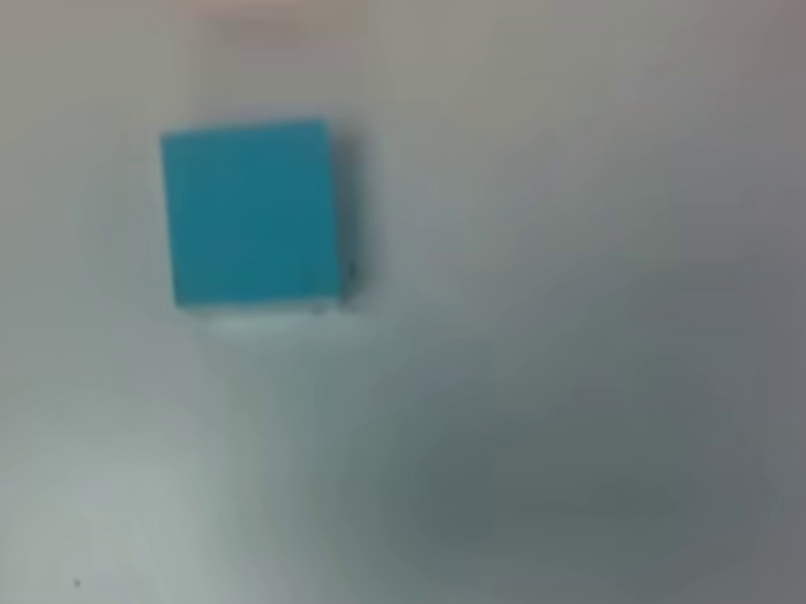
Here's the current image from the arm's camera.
From the image, the width of the blue block is estimated at 41 millimetres.
The depth of the blue block is 281 millimetres.
